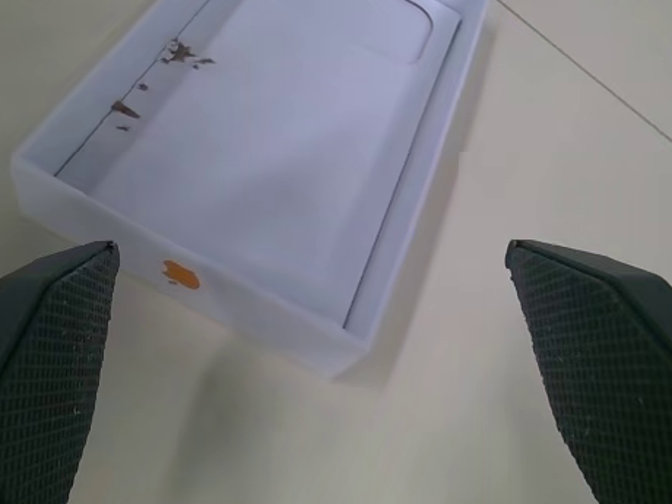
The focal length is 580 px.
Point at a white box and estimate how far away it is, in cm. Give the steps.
Location: (253, 142)
Opposite edges: (136, 25), (430, 188)
Apparent size = √((430 - 136)² + (188 - 25)²) = 336 px
Actual size ≈ 11.4 cm
Depth = focal length · actual size / apparent size = 580 · 11.4 / 336 = 19.7 cm
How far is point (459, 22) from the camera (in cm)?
27.6
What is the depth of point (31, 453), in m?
0.066
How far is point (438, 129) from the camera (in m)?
0.215
